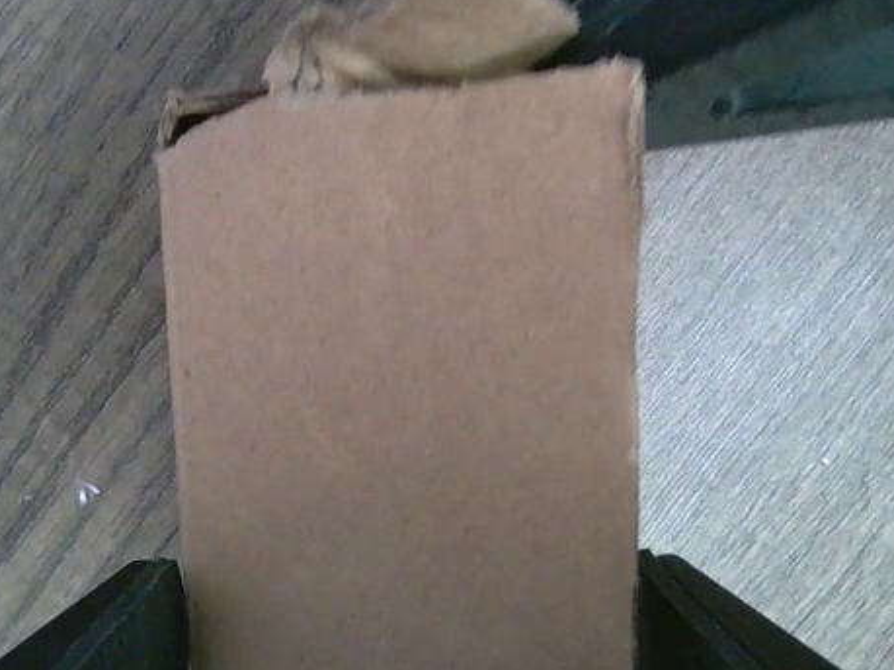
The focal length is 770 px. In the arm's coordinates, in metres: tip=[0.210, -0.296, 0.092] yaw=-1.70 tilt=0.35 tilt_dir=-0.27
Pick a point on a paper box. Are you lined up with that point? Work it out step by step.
Paper box: at (401, 268)
Spot straight below the gripper: (407, 601)
Gap right in the image ≈ -0.001 m
Gap up in the image ≈ 0.042 m
Image right, in the arm's axes = (cos(yaw), sin(yaw)) = (cos(-1.70), sin(-1.70)) = (-0.129, -0.992)
Image up, in the arm's axes = (-sin(yaw), cos(yaw)) = (0.992, -0.129)
Move = gap right × image right + gap up × image up = -0.001 × (-0.129, -0.992) + 0.042 × (0.992, -0.129) = (0.042, -0.004) m
New position = tip + move = (0.210, -0.296) + (0.042, -0.004) = (0.252, -0.300) m
Length of the move = √(0.042² + (-0.004)²) = 0.042 m
Lined up (within 0.02 m)? 0.042 ≥ 0.02, so no
